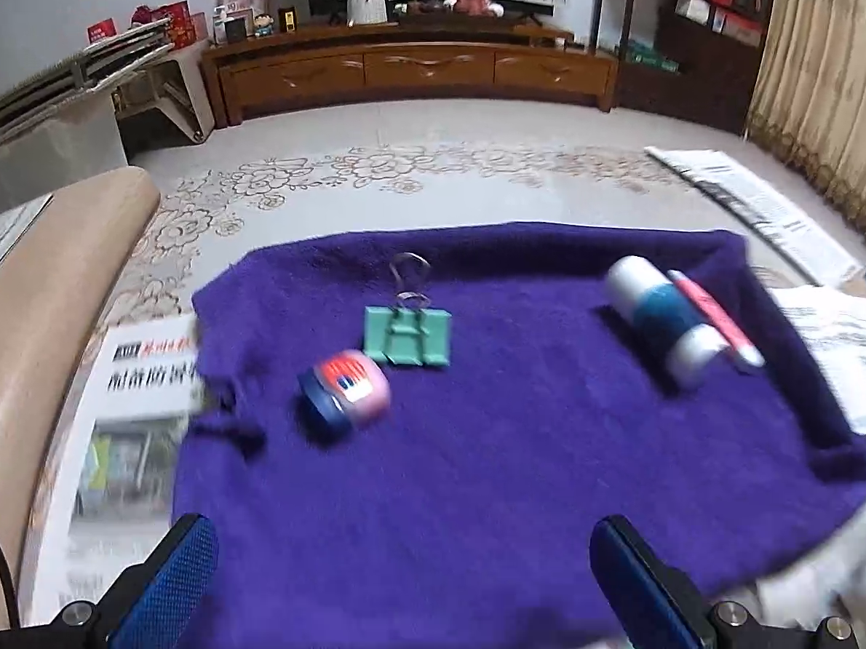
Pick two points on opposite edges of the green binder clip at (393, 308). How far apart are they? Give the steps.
True span ≈ 3.8 cm
Edges: (366, 307), (442, 310)
Span in pixels = √((442 - 366)² + (310 - 307)²) = 76 px
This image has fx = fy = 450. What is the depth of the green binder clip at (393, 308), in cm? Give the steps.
Depth = focal length · true span / span in pixels = 450 · 3.8 / 76 = 22.5 cm
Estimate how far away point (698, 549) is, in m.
0.161
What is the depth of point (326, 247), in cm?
24.3
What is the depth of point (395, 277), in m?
0.254
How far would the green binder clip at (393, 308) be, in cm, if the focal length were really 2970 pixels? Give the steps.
Depth = focal length · true span / span in pixels = 2970 · 3.8 / 76 = 148.5 cm
